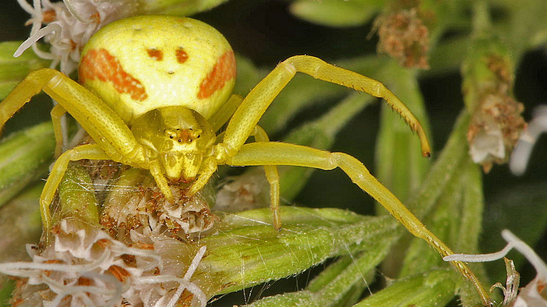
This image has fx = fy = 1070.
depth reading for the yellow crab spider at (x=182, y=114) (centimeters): 4.6
